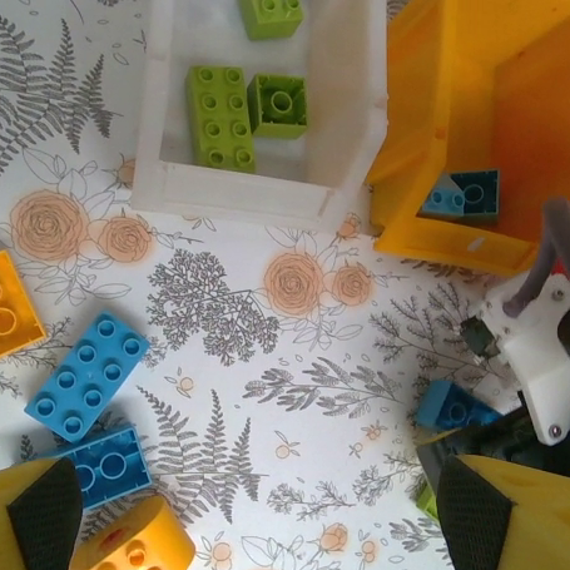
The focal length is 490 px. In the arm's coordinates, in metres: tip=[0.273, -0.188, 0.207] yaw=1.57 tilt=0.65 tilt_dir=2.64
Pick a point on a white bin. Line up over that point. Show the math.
White bin: at (360, 125)
Spot straight below the gripper: (139, 398)
Gap right in the image ≈ 0.102 m
Gap up in the image ≈ 0.141 m
Image right, in the arm's axes = (cos(yaw), sin(yaw)) = (cos(1.57), sin(1.57)) = (0.001, 1.000)
Image up, in the arm's axes = (-sin(yaw), cos(yaw)) = (-1.000, 0.001)
Move = gap right × image right + gap up × image up = 0.102 × (0.001, 1.000) + 0.141 × (-1.000, 0.001) = (-0.141, 0.102) m
New position = tip + move = (0.273, -0.188) + (-0.141, 0.102) = (0.132, -0.086) m
Length of the move = √((-0.141)² + 0.102²) = 0.174 m
Already lined up (within 0.02 m)? 0.174 ≥ 0.02, so no
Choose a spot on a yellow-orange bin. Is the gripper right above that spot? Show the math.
Yellow-orange bin: at (535, 113)
Spot straight below the gripper: (139, 398)
Gap right in the image ≈ 0.259 m
Gap up in the image ≈ 0.186 m
Image right, in the arm's axes = (cos(yaw), sin(yaw)) = (cos(1.57), sin(1.57)) = (0.001, 1.000)
Image up, in the arm's axes = (-sin(yaw), cos(yaw)) = (-1.000, 0.001)
Move = gap right × image right + gap up × image up = 0.259 × (0.001, 1.000) + 0.186 × (-1.000, 0.001) = (-0.186, 0.259) m
New position = tip + move = (0.273, -0.188) + (-0.186, 0.259) = (0.087, 0.071) m
Length of the move = √((-0.186)² + 0.259²) = 0.319 m
Lined up (within 0.02 m)? 0.319 ≥ 0.02, so no
